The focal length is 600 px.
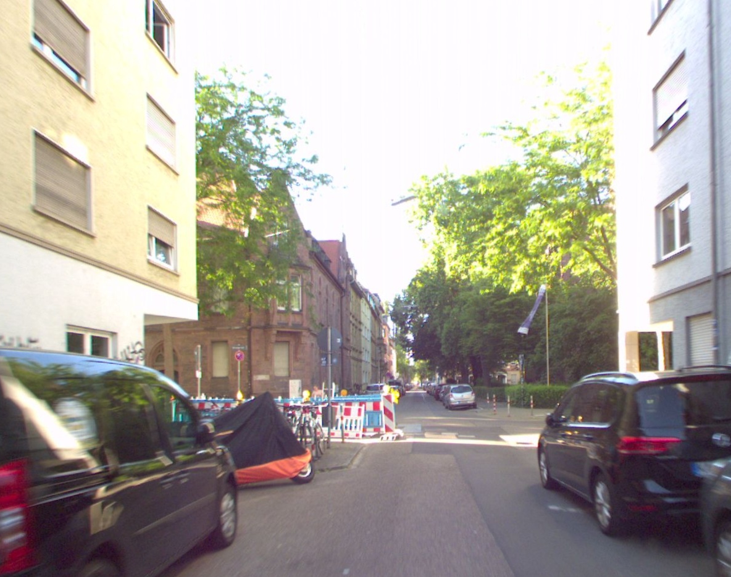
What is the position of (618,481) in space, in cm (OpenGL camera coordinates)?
(238, -177, -525)

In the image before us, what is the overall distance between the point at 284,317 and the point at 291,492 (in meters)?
25.2

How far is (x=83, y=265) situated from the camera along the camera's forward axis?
12.2 m

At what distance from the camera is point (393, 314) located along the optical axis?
74298 millimetres

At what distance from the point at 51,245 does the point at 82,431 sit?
8863 mm

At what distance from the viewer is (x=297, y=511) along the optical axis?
7117 millimetres

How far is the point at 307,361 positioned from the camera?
114 feet

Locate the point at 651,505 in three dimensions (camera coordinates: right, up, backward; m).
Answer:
(2.58, -1.91, -4.99)

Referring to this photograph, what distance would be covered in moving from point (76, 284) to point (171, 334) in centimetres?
1707

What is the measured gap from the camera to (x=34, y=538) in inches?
110

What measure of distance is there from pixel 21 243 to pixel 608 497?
9716 millimetres

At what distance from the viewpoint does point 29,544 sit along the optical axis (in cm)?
269

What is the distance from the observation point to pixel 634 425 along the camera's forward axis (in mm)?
5238

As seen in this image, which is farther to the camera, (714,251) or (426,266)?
(426,266)

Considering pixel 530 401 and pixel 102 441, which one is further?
pixel 530 401

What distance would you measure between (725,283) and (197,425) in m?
9.75

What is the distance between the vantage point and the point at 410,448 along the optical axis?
1351 cm

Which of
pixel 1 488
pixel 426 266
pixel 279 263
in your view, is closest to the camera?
pixel 1 488

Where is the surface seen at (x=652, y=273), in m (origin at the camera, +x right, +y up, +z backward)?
(6.91, 0.35, -14.10)

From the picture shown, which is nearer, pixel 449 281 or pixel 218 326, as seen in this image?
pixel 218 326

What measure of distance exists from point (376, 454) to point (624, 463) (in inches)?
315

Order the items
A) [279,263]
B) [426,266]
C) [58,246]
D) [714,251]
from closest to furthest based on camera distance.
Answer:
1. [714,251]
2. [58,246]
3. [279,263]
4. [426,266]

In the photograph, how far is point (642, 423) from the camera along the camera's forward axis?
524cm
